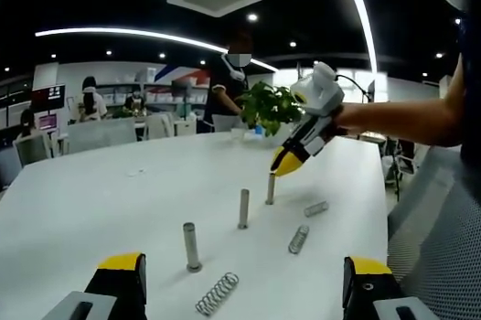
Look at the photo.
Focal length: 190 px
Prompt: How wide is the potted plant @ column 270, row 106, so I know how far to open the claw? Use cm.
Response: 25.7 cm.

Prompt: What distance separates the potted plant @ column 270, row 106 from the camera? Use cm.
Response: 86.1 cm.

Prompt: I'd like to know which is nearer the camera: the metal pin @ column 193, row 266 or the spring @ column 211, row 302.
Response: The spring.

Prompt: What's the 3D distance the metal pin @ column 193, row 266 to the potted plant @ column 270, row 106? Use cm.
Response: 79.9 cm.

